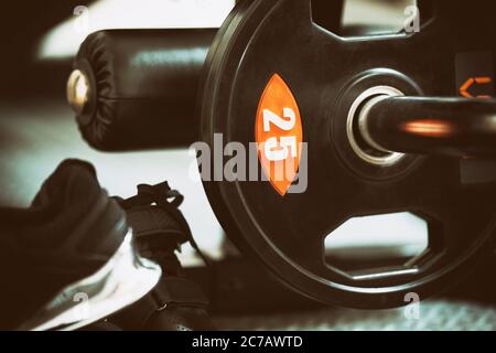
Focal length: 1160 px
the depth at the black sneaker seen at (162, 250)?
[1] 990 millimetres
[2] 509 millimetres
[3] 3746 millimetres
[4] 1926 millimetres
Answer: 1
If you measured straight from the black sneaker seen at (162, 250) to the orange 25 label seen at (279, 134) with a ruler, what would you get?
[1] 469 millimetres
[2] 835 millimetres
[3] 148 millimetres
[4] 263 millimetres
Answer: 3
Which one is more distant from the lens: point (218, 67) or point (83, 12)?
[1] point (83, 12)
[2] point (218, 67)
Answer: 1
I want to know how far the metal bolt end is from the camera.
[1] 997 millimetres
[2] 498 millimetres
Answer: 1
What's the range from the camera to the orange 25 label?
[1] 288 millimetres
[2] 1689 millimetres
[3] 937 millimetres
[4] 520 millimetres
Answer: 3
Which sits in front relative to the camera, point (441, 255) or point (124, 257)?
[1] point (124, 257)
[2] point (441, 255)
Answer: 1
